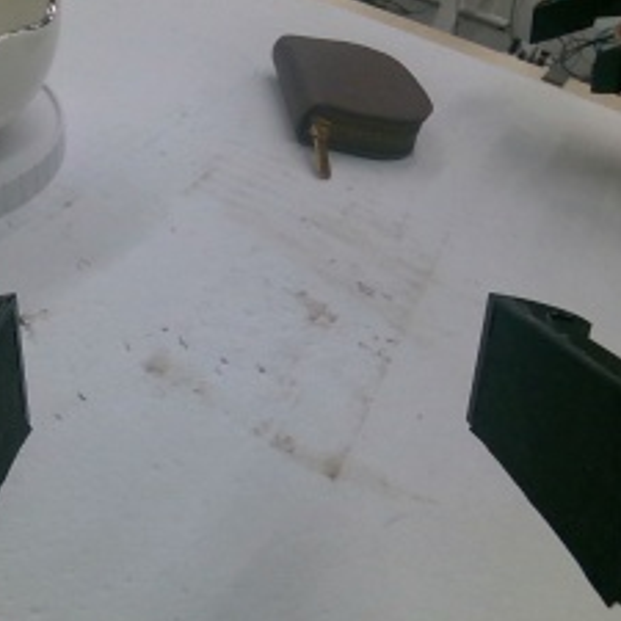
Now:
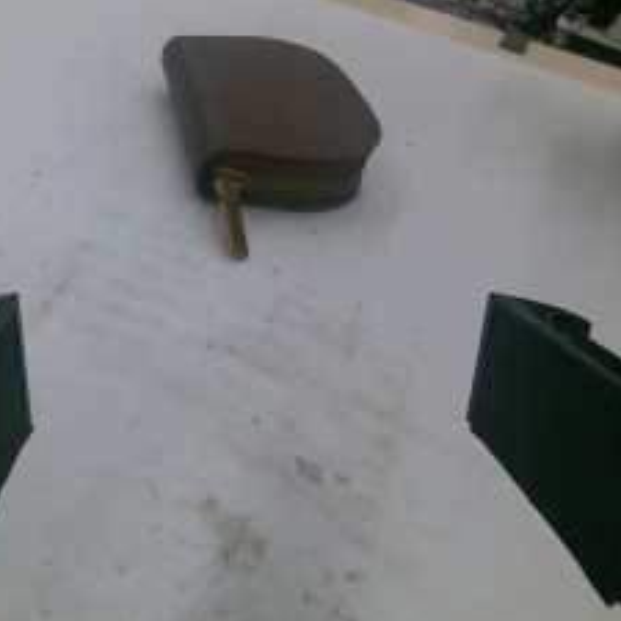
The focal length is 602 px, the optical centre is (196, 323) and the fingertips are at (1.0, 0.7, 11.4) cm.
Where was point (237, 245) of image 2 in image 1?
[323, 169]
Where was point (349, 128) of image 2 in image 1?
[408, 101]
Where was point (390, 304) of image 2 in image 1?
[429, 218]
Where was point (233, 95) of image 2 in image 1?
[326, 73]
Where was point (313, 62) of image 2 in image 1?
[384, 60]
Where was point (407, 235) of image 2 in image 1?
[446, 182]
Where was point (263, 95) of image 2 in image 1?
[347, 75]
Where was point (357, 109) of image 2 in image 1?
[415, 91]
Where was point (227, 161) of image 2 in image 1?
[321, 113]
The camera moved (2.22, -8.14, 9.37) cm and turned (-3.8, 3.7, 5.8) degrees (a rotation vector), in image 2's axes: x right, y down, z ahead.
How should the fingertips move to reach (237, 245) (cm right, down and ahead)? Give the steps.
In image 1: (323, 169)
Lens distortion: small
Corrected for the turn = (323, 169) rotated by (3.8, -3.7, -5.8) degrees = (267, 117)
Disparity in y = 117 - 245 = -128 px
Pixels from centre = 117 - 323 = -206 px
Depth = (focal length · move down - pixels from centre · move ahead) / disparity = (602 · (-8.14) - (-206) · 9.37) / (-128) = (-4900.28 - (-1930.22)) / (-128) = -2970.06 / (-128) = 23.2 cm
Right of the camera = (x - centre x) · depth / focal length = (237 - 196) · 23.2 / 602 = 1.6 cm
Down from the camera = (y - centre y) · depth / focal length = (245 - 323) · 23.2 / 602 = -3.0 cm
From the fingertips = (right, down, depth) - fingertips = (1.6, -3.0, 23.2) - (1.0, 0.7, 11.4) = (0.6, -3.7, 11.8) cm
Between the fingers? no
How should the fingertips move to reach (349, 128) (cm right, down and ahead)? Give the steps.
In image 1: (408, 101)
Lens distortion: small
Corrected for the turn = (408, 101) rotated by (3.8, -3.7, -5.8) degrees = (345, 41)
Disparity in y = 41 - 128 = -87 px
Pixels from centre = 41 - 323 = -282 px
Depth = (focal length · move down - pixels from centre · move ahead) / disparity = (602 · (-8.14) - (-282) · 9.37) / (-87) = (-4900.28 - (-2642.34)) / (-87) = -2257.94 / (-87) = 26.0 cm
Right of the camera = (x - centre x) · depth / focal length = (349 - 196) · 26.0 / 602 = 6.6 cm
Down from the camera = (y - centre y) · depth / focal length = (128 - 323) · 26.0 / 602 = -8.4 cm
From the fingertips = (right, down, depth) - fingertips = (6.6, -8.4, 26.0) - (1.0, 0.7, 11.4) = (5.6, -9.1, 14.6) cm
Between the fingers? no
